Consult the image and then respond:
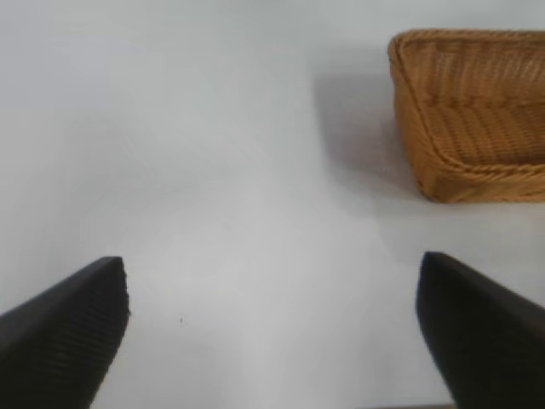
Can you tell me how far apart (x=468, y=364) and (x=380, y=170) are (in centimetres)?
37.9

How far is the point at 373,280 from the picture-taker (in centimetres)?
39.3

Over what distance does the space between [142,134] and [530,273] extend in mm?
407

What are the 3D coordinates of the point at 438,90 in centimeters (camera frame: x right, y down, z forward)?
(18.5, -11.8, 51.0)

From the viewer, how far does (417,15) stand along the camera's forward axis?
63.4 cm

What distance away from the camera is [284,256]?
1.317 ft

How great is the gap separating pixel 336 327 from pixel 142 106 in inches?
12.56

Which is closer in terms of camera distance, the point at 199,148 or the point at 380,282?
the point at 380,282

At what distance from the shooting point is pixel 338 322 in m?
0.369

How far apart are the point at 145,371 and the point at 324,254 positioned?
17.8 centimetres

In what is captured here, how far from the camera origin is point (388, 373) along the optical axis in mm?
348

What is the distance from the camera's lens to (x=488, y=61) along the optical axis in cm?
48.5

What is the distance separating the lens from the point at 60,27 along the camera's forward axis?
56.4 centimetres

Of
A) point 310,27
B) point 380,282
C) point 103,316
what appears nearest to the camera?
point 103,316

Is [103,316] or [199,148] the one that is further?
[199,148]

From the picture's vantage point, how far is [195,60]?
1.796 feet

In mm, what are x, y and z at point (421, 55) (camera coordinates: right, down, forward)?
(155, -148, 475)

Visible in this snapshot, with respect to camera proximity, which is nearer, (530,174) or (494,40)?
(530,174)

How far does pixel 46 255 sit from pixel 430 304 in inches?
14.33

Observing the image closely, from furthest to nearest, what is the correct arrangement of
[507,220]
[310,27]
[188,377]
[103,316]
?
1. [310,27]
2. [507,220]
3. [188,377]
4. [103,316]

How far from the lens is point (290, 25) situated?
0.600 meters

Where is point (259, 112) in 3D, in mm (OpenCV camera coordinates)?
(-21, -92, 504)

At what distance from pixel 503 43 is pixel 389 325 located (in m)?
0.322
